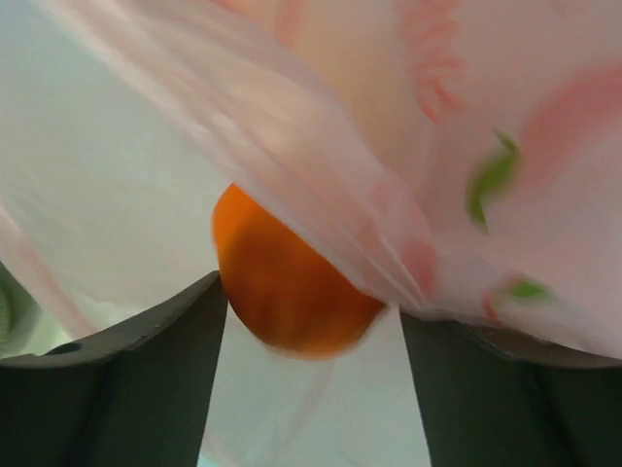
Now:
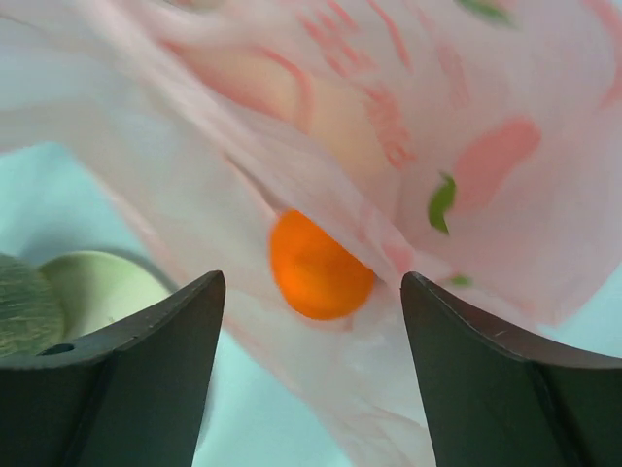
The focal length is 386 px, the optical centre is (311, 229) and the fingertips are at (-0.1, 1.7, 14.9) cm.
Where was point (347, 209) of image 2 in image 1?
[347, 184]
